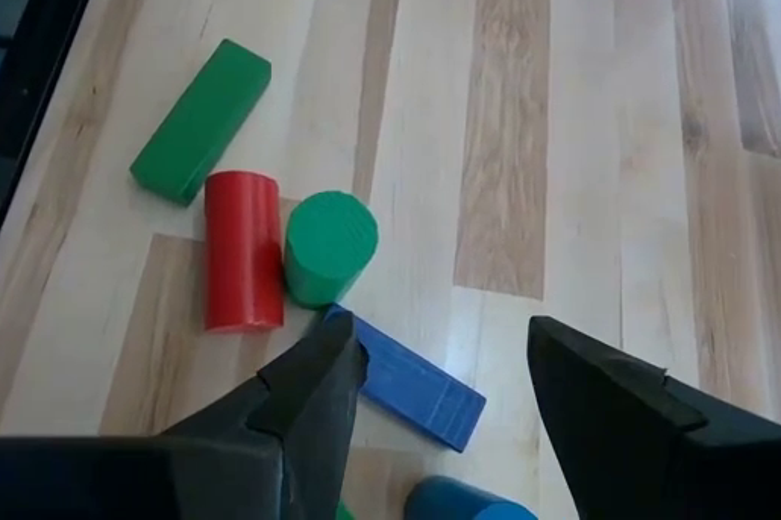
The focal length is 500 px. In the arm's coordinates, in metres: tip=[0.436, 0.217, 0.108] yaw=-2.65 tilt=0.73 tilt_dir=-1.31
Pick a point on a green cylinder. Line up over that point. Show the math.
Green cylinder: pixel (329, 232)
Going straight down, the gripper lands at: (381, 374)
Offset right in the image ≈ -0.026 m
Offset up in the image ≈ 0.039 m
Image right, in the arm's axes = (cos(yaw), sin(yaw)) = (cos(-2.65), sin(-2.65)) = (-0.882, -0.472)
Image up, in the arm's axes = (-sin(yaw), cos(yaw)) = (0.472, -0.882)
Move = offset right * image right + offset up * image up = -0.026 * (-0.882, -0.472) + 0.039 * (0.472, -0.882) = (0.041, -0.022) m
Goal = tip + move = (0.436, 0.217) + (0.041, -0.022) = (0.477, 0.195) m
Distance to move = sqrt(0.041^2 + (-0.022)^2) = 0.047 m
Lined up already (within 0.02 m)? 0.047 >= 0.02, so no
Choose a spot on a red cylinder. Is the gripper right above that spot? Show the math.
Red cylinder: pixel (246, 297)
Going straight down, the gripper lands at: (381, 374)
Offset right in the image ≈ -0.053 m
Offset up in the image ≈ 0.025 m
Image right, in the arm's axes = (cos(yaw), sin(yaw)) = (cos(-2.65), sin(-2.65)) = (-0.882, -0.472)
Image up, in the arm's axes = (-sin(yaw), cos(yaw)) = (0.472, -0.882)
Move = offset right * image right + offset up * image up = -0.053 * (-0.882, -0.472) + 0.025 * (0.472, -0.882) = (0.059, 0.003) m
Goal = tip + move = (0.436, 0.217) + (0.059, 0.003) = (0.495, 0.220) m
Distance to move = sqrt(0.059^2 + 0.003^2) = 0.059 m
Lined up (within 0.02 m)? 0.059 >= 0.02, so no
